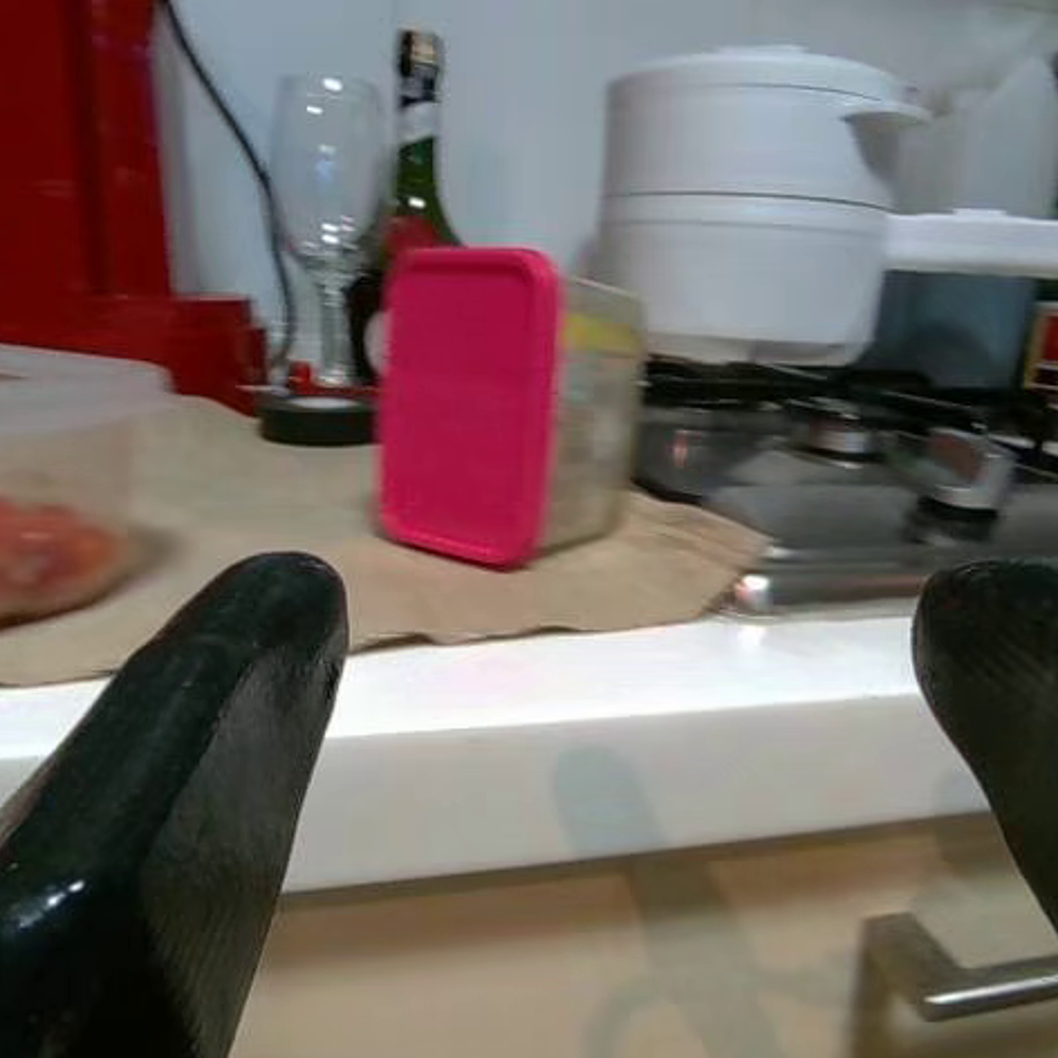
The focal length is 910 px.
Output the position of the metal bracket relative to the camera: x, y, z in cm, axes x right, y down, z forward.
(9.5, 11.6, 23.3)
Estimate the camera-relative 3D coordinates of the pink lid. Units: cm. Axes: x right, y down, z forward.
(-2.7, -3.3, 27.3)
